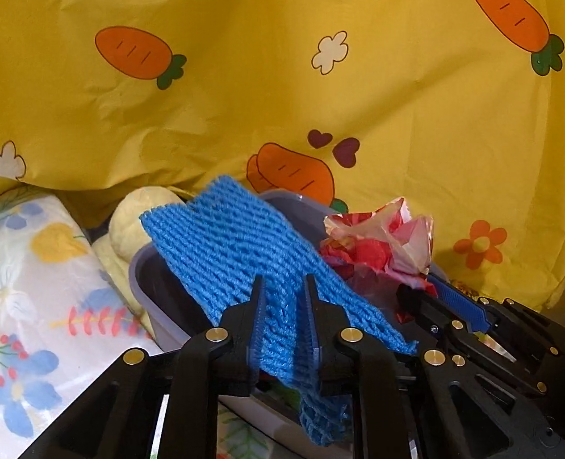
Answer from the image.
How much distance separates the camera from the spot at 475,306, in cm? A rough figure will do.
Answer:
It's about 13 cm away.
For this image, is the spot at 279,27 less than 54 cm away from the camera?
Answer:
Yes
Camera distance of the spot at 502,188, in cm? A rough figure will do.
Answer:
Roughly 27 cm from the viewpoint.
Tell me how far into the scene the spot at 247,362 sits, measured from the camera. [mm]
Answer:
Its depth is about 71 mm.
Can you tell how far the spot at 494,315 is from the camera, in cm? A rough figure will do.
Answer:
Around 12 cm.
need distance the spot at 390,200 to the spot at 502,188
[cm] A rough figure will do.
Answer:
Around 17 cm.
